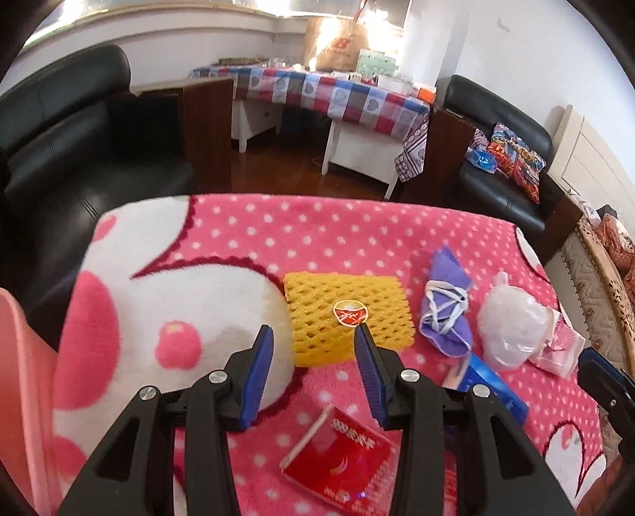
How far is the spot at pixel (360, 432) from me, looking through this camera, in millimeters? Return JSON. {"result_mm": 92}
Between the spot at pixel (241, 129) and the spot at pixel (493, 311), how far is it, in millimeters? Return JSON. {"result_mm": 1442}
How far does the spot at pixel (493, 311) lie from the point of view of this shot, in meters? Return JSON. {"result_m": 0.145}
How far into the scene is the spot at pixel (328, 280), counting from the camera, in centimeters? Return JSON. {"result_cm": 15.1}
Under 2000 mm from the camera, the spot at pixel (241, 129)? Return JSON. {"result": true}
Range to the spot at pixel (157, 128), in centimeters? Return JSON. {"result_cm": 46.4}
